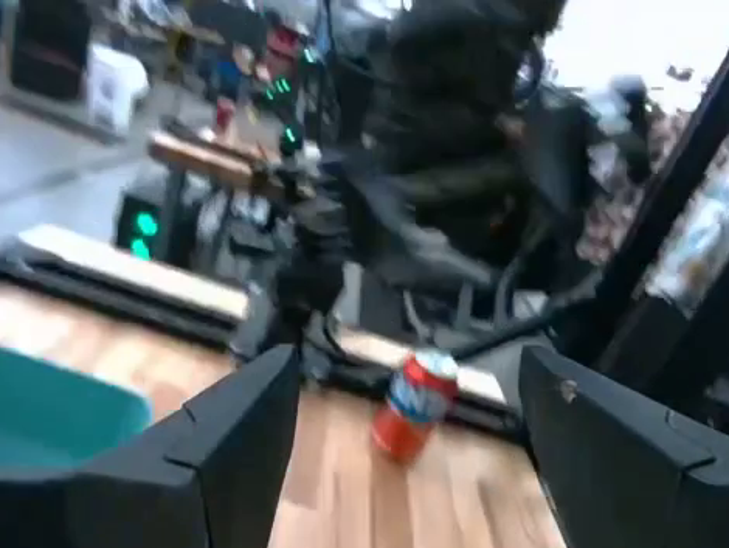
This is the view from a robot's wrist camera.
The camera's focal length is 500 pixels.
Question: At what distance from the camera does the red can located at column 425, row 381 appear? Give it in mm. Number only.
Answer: 533

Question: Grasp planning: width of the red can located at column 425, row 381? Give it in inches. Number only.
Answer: 2.5

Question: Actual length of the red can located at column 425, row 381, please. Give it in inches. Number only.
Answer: 5.2

